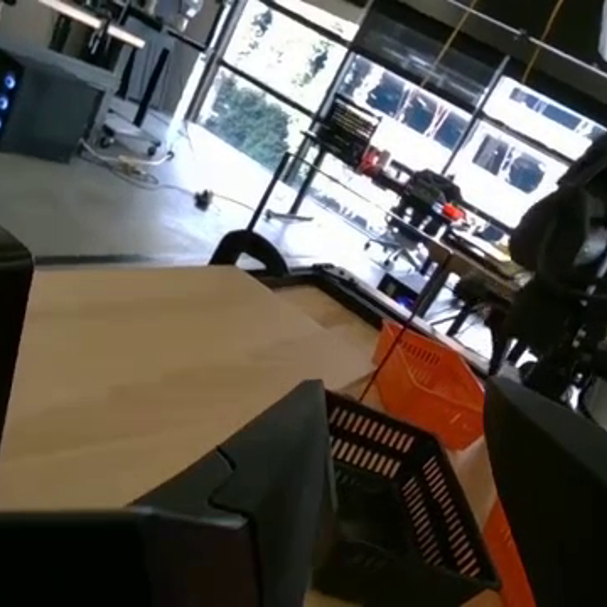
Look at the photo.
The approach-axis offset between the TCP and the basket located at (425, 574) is 14.6cm.
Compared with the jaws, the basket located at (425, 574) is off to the right.
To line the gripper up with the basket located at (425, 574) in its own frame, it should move 3.1cm right and 19.6cm down.
